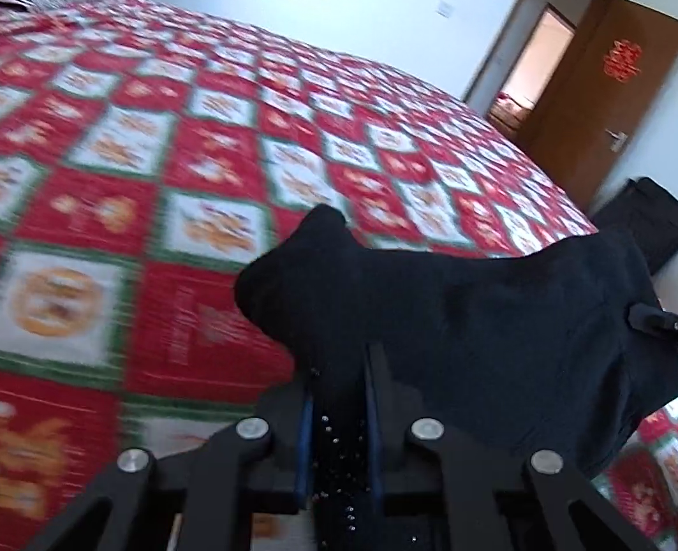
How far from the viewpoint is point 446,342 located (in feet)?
0.494

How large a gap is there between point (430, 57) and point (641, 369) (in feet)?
8.267

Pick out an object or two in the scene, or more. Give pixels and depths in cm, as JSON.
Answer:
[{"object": "black pants", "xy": [479, 330], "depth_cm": 16.1}, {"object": "brown door", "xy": [606, 100], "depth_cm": 209.5}, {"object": "black bag", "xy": [651, 215], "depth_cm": 182.3}]

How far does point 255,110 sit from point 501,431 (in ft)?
1.573

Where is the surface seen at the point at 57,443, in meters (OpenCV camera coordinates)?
(-0.124, 0.076, 0.128)

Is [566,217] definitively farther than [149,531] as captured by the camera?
Yes

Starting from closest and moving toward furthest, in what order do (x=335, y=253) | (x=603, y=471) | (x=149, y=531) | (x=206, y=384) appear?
1. (x=149, y=531)
2. (x=335, y=253)
3. (x=206, y=384)
4. (x=603, y=471)

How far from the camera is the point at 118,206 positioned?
0.824 feet

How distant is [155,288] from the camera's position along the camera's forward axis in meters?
0.216

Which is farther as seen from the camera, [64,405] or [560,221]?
[560,221]

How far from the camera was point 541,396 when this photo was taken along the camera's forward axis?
16.6 cm

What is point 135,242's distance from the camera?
0.234m

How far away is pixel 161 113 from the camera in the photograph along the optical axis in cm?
38.6

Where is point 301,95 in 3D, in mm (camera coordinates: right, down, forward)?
(-66, -313, 631)

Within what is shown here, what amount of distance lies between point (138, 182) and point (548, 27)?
5.170 meters

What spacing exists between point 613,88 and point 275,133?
281.5cm

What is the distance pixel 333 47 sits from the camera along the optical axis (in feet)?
6.797

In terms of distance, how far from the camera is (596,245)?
0.231 meters
